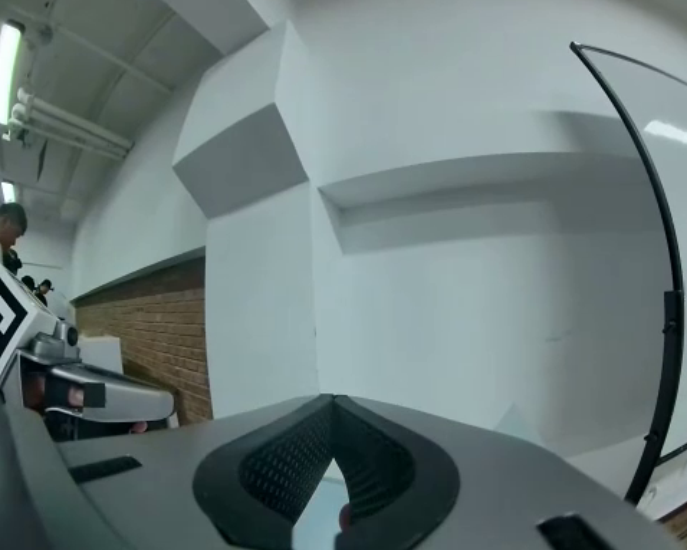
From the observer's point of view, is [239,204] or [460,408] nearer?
[460,408]

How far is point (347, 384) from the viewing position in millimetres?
571

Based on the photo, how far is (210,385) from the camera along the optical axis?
0.579m

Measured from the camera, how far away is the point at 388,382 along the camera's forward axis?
57.4cm

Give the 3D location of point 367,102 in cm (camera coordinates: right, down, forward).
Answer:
(6.7, -49.0, 53.0)

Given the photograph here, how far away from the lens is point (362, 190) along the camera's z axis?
0.573 meters

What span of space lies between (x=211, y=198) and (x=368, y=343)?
2.149 feet

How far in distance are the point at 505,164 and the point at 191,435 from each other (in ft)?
2.182

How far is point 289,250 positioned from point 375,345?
355 mm

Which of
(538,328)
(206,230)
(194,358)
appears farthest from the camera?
(194,358)

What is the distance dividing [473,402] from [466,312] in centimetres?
25.3

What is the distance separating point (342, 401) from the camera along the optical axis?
98mm

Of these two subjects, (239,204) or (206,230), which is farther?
(206,230)

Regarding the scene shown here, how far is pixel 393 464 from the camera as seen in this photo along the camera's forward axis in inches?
2.24

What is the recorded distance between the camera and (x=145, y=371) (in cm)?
110.3

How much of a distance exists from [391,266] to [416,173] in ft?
0.848

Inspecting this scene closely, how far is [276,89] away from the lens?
414mm

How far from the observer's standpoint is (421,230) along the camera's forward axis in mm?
595

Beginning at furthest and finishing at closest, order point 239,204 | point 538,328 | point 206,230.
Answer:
1. point 206,230
2. point 239,204
3. point 538,328

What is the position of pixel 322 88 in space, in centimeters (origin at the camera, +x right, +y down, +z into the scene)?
(-6.7, -61.7, 59.7)

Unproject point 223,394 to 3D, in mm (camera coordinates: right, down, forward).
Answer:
(-364, 357, 552)

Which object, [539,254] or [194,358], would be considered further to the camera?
[194,358]

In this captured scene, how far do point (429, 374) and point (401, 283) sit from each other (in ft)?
0.866
